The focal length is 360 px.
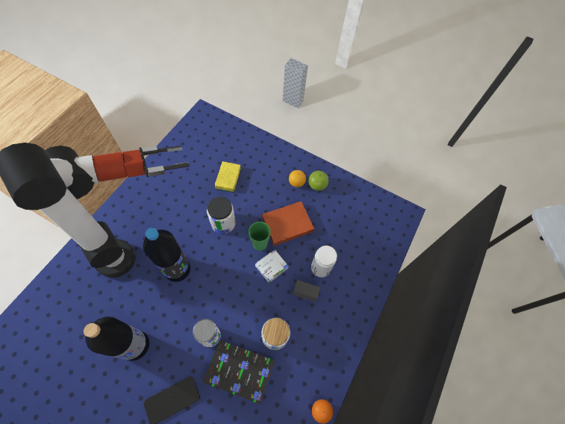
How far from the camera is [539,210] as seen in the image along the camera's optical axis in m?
1.715

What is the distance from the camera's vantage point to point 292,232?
126.4 cm

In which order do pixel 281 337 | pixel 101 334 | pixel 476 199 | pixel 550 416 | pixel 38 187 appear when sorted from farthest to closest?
pixel 476 199 > pixel 550 416 > pixel 281 337 > pixel 101 334 > pixel 38 187

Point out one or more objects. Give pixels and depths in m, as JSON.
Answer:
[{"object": "sponge", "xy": [228, 177], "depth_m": 1.353}, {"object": "box", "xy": [288, 223], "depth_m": 1.279}, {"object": "block", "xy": [306, 291], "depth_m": 1.148}]

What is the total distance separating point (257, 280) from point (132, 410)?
1.692 ft

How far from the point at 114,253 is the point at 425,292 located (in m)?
1.053

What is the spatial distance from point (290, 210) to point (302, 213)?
0.045 m

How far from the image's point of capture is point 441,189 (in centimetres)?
228.8

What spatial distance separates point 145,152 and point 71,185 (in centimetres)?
21.1

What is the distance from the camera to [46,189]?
0.746 m

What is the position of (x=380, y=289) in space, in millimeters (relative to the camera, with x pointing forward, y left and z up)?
(1215, -335, -264)

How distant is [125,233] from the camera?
1265 millimetres

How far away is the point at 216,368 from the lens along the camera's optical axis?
105.8 cm

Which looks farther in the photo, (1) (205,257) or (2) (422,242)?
(2) (422,242)

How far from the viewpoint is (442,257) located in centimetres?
130.3

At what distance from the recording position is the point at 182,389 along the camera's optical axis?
104.7cm

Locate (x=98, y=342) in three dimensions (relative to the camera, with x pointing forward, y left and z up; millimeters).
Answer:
(851, 433, -308)

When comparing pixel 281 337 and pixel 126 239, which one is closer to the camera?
pixel 281 337
